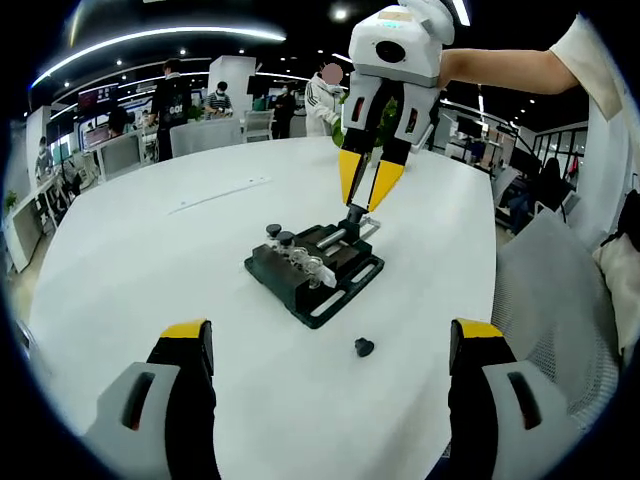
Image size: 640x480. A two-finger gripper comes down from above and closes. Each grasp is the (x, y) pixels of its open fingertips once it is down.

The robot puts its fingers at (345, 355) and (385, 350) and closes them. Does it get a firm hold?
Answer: Yes

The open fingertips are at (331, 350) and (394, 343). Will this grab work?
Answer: Yes

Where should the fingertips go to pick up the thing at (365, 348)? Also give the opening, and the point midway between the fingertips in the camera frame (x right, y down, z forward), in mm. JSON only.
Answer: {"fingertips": [[334, 354], [392, 342]], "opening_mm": 62, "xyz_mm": [36, 115, 184]}

